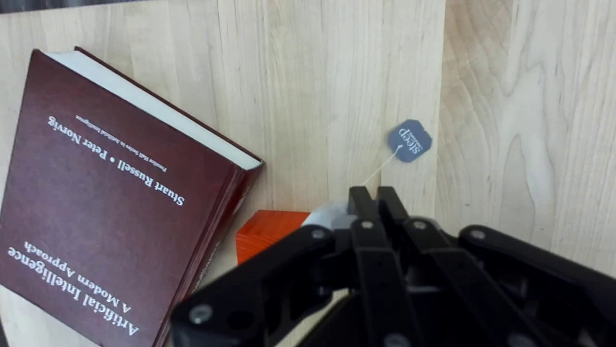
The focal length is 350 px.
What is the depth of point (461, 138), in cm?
26.2
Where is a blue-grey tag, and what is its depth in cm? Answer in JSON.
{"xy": [409, 140], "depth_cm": 27.0}
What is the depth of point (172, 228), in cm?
29.2
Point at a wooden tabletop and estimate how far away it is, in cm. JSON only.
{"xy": [505, 202], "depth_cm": 26.7}
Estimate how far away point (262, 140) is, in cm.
29.6
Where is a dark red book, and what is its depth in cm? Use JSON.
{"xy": [110, 193], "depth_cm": 29.7}
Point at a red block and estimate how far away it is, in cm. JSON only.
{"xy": [270, 226], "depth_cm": 27.8}
